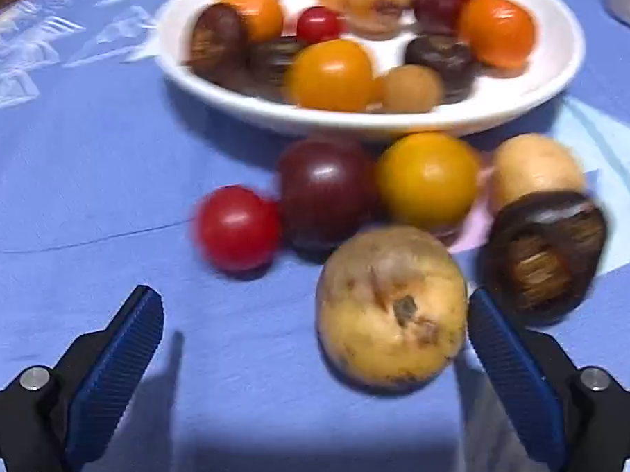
Query: Across the image, toward the tan fruit near (x=533, y=169), which way does the red tomato near (x=238, y=227) need to go? Left or right?
Result: Right
Query: To reach the dark brown fruit near (x=544, y=255) in this image, which way should the orange fruit near (x=427, y=179) go vertically?
Result: Down
Query: In this photo, which way must the dark plum travel vertically to reach the yellow-brown pear: up or down?
Result: Down
Query: The location of the tan fruit near (x=533, y=169): how do I move the orange fruit near (x=427, y=179) there, using the camera's left/right, up/down and forward/back?
Result: 4.2 cm to the right, then 0.4 cm up, then 0.3 cm forward
Query: Does the red tomato near (x=238, y=227) measure narrower than 5.6 cm?
Result: Yes
